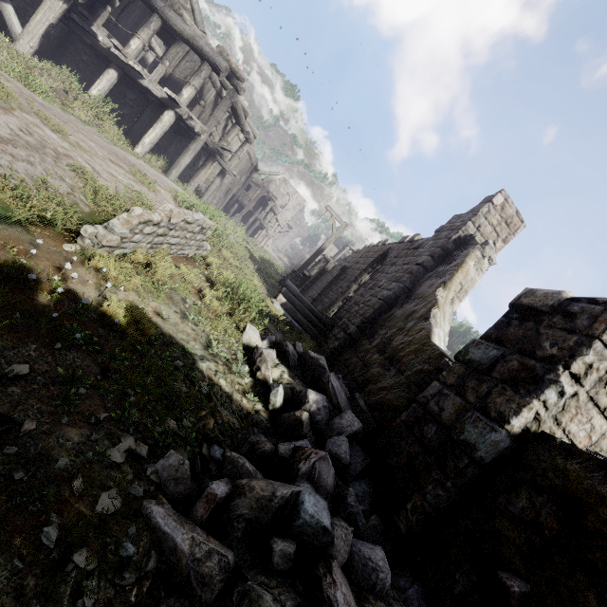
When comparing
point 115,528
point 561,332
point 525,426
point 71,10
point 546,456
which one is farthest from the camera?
point 71,10

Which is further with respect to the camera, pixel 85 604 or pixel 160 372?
pixel 160 372

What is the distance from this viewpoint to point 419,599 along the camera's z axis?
285 cm

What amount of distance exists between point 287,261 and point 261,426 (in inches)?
2744

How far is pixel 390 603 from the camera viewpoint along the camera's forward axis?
2.45 metres

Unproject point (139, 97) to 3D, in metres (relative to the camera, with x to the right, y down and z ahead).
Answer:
(-7.08, -8.93, 13.13)

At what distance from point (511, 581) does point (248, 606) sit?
207cm

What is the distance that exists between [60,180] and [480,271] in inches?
342

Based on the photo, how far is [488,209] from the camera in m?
8.42

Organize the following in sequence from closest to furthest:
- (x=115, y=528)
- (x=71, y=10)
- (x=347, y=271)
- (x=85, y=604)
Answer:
(x=85, y=604) < (x=115, y=528) < (x=71, y=10) < (x=347, y=271)

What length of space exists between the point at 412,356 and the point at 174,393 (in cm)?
450

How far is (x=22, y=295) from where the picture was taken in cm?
258

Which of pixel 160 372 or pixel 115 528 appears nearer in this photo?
pixel 115 528

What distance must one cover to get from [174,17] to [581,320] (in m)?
15.1

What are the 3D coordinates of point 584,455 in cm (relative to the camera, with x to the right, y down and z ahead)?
(257, 139, 277)

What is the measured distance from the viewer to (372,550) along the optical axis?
2609mm

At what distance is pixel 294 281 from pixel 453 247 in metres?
8.61

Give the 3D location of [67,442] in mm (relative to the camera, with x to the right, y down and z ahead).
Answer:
(-1556, 917, 2004)

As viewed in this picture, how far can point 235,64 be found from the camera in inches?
489

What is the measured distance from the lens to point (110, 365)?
106 inches

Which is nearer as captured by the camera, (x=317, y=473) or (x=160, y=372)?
(x=317, y=473)

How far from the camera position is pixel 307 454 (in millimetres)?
3066

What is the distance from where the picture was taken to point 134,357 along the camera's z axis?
9.85 ft
